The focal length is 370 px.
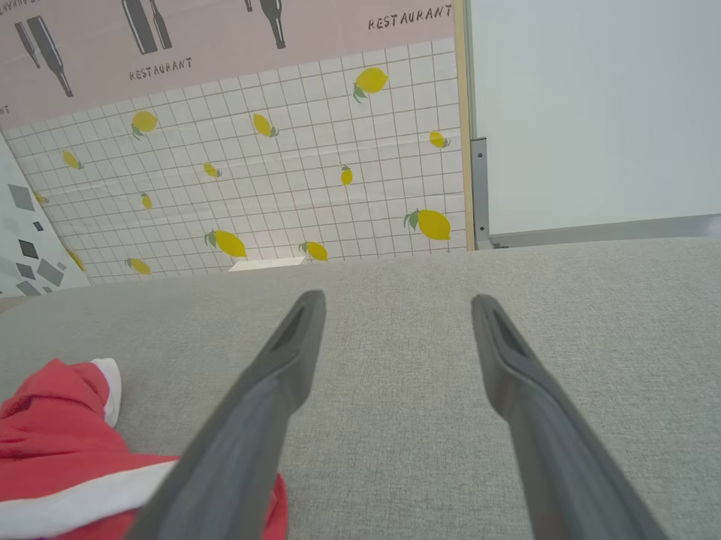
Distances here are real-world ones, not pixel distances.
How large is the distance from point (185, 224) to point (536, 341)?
1044mm

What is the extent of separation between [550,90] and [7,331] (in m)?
1.095

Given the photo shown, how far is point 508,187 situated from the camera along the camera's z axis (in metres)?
0.976

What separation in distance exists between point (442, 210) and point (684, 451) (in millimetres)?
763

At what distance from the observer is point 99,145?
3.316 feet

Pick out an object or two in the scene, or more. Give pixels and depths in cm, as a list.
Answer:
- plain white wall (653, 105): 81.7 cm
- shorts (37, 451): 23.2 cm
- lemon-patterned wall panel (263, 173): 96.2 cm

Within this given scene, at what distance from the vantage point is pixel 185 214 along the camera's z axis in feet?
3.514

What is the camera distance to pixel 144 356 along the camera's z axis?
14.50 inches

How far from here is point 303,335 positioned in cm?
8.9

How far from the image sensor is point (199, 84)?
88.4 centimetres

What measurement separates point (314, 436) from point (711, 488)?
0.731 ft

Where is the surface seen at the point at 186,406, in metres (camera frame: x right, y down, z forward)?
(-0.135, 0.107, 0.298)

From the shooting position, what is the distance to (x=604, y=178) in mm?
921

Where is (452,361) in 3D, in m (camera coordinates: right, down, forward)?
(0.071, 0.070, 0.282)

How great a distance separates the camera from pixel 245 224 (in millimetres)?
1051

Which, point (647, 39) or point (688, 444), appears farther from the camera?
point (647, 39)

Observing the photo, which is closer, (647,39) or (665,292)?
(665,292)

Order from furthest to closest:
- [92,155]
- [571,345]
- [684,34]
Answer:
[92,155], [684,34], [571,345]
